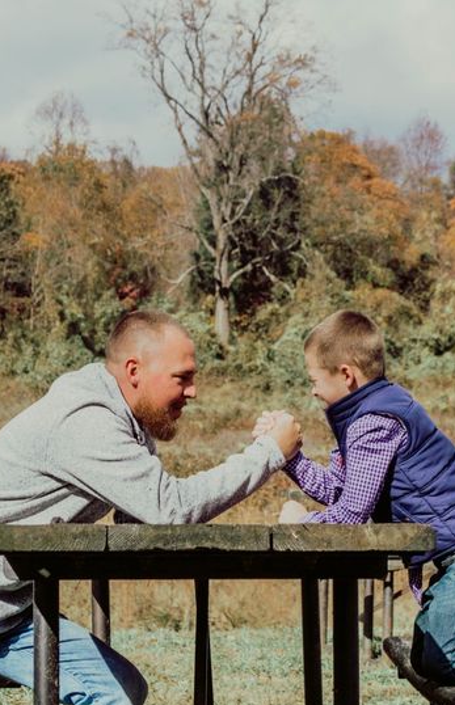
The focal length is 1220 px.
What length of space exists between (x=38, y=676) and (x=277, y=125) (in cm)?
4069

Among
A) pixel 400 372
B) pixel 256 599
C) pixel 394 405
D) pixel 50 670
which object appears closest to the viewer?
pixel 50 670

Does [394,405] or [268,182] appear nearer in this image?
[394,405]

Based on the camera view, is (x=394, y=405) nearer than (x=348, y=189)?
Yes

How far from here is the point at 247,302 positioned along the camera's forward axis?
142 feet

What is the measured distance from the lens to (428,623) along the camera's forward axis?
3572mm

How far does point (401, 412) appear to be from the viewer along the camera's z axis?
3.70 meters

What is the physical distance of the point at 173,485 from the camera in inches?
127

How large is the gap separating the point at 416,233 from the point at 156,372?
44830 mm

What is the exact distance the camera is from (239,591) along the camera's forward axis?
1090 cm

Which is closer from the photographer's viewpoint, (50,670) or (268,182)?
(50,670)

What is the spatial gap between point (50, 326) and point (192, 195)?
946cm

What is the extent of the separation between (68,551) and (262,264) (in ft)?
134

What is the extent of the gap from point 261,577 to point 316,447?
20.1 m

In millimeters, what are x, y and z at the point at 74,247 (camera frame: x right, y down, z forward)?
(-5458, -3756, 43333)

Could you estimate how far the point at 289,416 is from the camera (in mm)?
3680

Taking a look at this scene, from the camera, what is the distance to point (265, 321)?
41.3 m

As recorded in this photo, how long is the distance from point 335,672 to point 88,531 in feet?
2.51

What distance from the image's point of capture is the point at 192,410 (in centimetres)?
2919

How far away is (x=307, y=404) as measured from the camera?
31888mm

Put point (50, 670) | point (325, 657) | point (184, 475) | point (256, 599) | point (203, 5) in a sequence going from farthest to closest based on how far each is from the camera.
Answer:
point (203, 5) → point (184, 475) → point (256, 599) → point (325, 657) → point (50, 670)

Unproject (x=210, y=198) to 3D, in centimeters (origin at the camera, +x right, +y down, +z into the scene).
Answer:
(-60, -539, 4255)

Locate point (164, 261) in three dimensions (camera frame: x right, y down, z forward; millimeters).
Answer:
(-2389, -3461, 46214)
